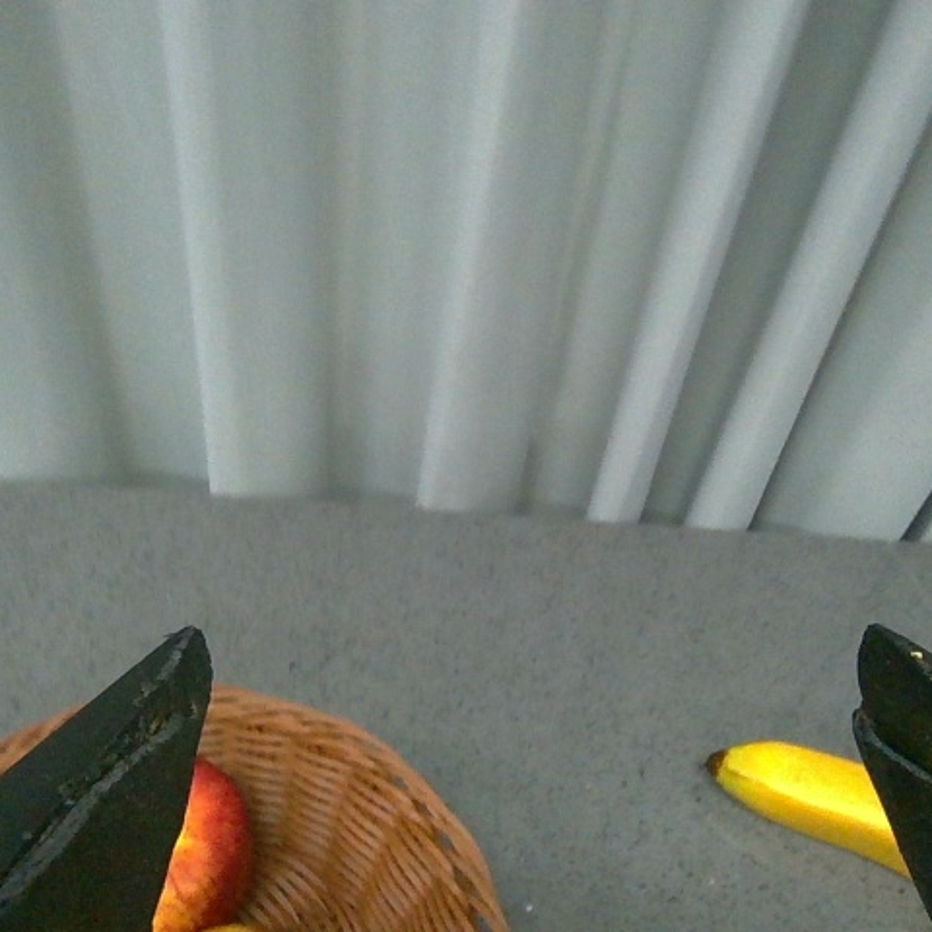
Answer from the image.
(1) Where along the depth axis is the apple basket at x=362, y=849, counting from the camera? Measure in cm. Tell me briefly.
Solution: It's roughly 30.5 centimeters from the lens.
(2) Side offset from my fingertips to the apple basket at x=362, y=849? Measure in cm. Tell me briefly.
Solution: It's 4.4 centimeters left.
(3) Camera frame question: should the TCP go up or down to point at the apple basket at x=362, y=849? Tell me briefly.
Solution: Down from the camera's view.
